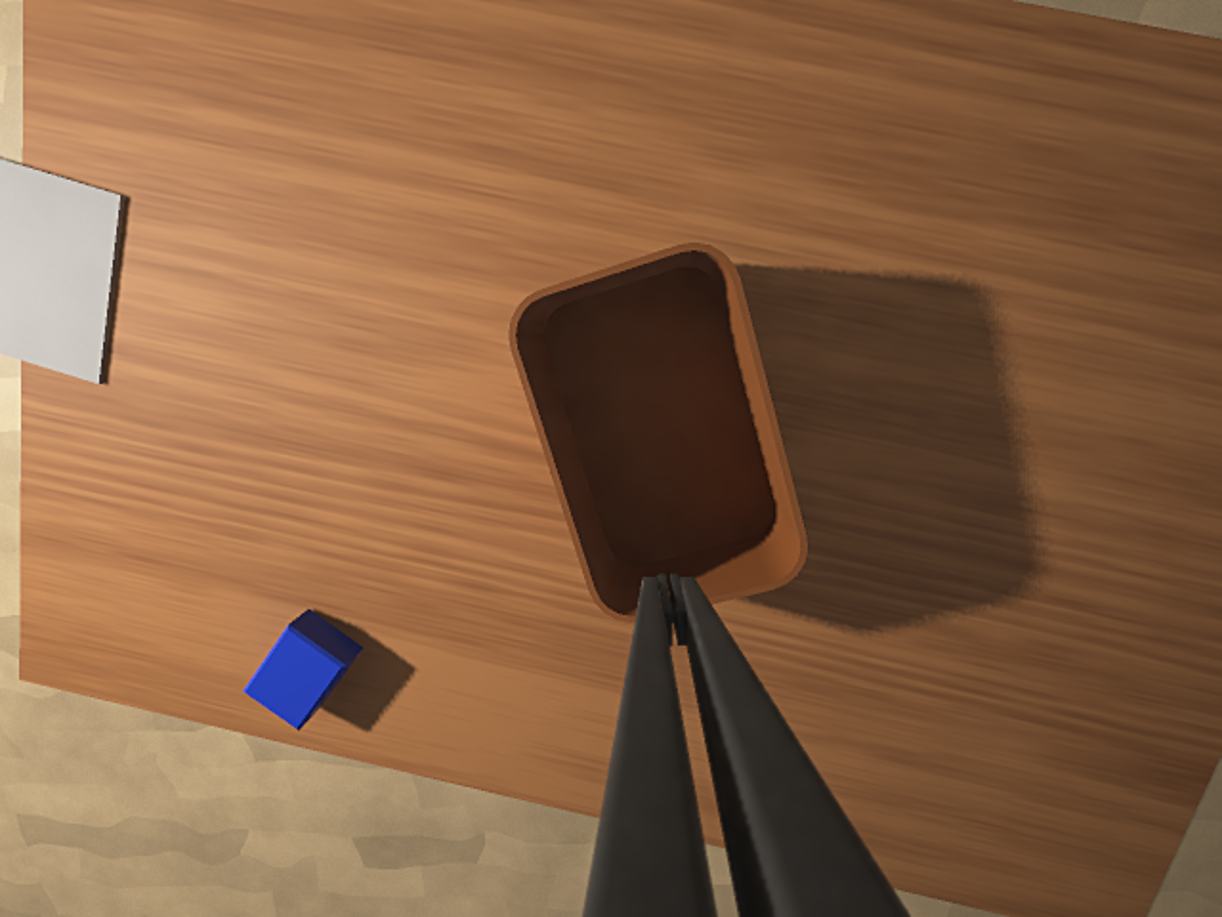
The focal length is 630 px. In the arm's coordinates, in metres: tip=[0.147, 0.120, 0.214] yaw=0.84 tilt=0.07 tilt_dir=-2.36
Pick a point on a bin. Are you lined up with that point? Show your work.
Bin: pixel (659, 428)
Spot straight below the gripper: (665, 460)
Offset right in the image ≈ -0.003 m
Offset up in the image ≈ 0.014 m
Image right, in the arm's axes = (cos(yaw), sin(yaw)) = (cos(0.84), sin(0.84)) = (0.667, 0.745)
Image up, in the arm's axes = (-sin(yaw), cos(yaw)) = (-0.745, 0.667)
Move = offset right × image right + offset up × image up = -0.003 × (0.667, 0.745) + 0.014 × (-0.745, 0.667) = (-0.012, 0.007) m
Target = tip + move = (0.147, 0.120) + (-0.012, 0.007) = (0.135, 0.127) m
Distance to move = √((-0.012)² + 0.007²) = 0.014 m
Lined up (within 0.02 m)? 0.014 < 0.02, so yes
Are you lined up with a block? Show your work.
Block: pixel (302, 669)
Spot straight below the gripper: (665, 460)
Offset right in the image ≈ -0.169 m
Offset up in the image ≈ -0.098 m
Image right, in the arm's axes = (cos(yaw), sin(yaw)) = (cos(0.84), sin(0.84)) = (0.667, 0.745)
Image up, in the arm's axes = (-sin(yaw), cos(yaw)) = (-0.745, 0.667)
Move = offset right × image right + offset up × image up = -0.169 × (0.667, 0.745) + (-0.098) × (-0.745, 0.667) = (-0.040, -0.191) m
Target = tip + move = (0.147, 0.120) + (-0.040, -0.191) = (0.107, -0.071) m
Distance to move = √((-0.040)² + (-0.191)²) = 0.195 m
Lined up (within 0.02 m)? 0.195 ≥ 0.02, so no
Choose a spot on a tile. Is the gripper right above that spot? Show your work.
Tile: pixel (56, 270)
Spot straight below the gripper: (665, 460)
Offset right in the image ≈ -0.276 m
Offset up in the image ≈ 0.086 m
Image right, in the arm's axes = (cos(yaw), sin(yaw)) = (cos(0.84), sin(0.84)) = (0.667, 0.745)
Image up, in the arm's axes = (-sin(yaw), cos(yaw)) = (-0.745, 0.667)
Move = offset right × image right + offset up × image up = -0.276 × (0.667, 0.745) + 0.086 × (-0.745, 0.667) = (-0.248, -0.148) m
Target = tip + move = (0.147, 0.120) + (-0.248, -0.148) = (-0.101, -0.028) m
Distance to move = √((-0.248)² + (-0.148)²) = 0.289 m
Lined up (within 0.02 m)? 0.289 ≥ 0.02, so no
